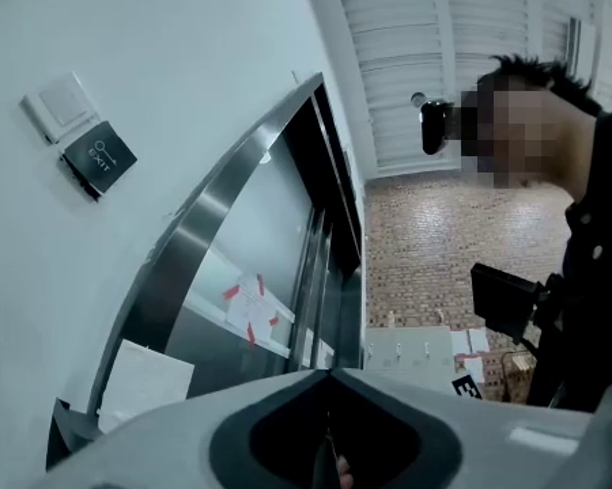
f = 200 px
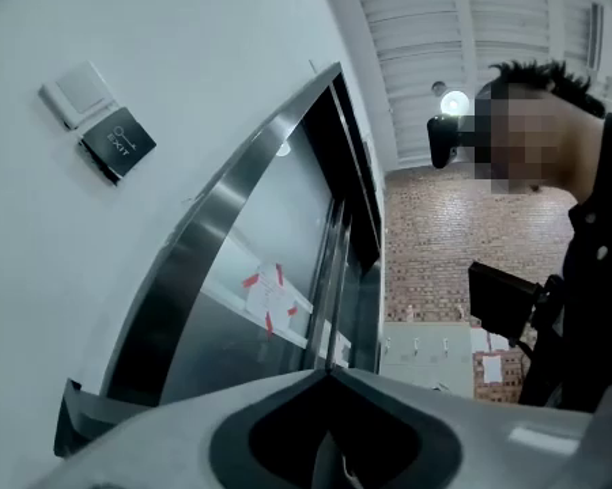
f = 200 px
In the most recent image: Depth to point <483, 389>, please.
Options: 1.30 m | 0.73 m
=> 1.30 m
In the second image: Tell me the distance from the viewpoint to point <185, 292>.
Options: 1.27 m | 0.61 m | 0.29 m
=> 0.29 m
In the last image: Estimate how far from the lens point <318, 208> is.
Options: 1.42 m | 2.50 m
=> 1.42 m
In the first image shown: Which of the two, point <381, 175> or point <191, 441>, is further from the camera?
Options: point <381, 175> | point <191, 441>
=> point <381, 175>
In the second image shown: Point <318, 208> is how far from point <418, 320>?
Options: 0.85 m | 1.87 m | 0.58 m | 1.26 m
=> 1.87 m
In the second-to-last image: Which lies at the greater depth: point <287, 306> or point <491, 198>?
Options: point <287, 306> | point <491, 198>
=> point <491, 198>
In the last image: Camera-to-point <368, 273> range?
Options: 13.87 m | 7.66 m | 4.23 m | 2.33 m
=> 2.33 m
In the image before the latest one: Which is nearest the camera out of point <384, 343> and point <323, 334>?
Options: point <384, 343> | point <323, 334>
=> point <323, 334>
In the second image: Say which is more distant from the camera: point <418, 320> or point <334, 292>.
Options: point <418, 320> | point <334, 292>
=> point <418, 320>
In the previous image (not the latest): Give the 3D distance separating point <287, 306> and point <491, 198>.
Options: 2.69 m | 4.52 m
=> 4.52 m
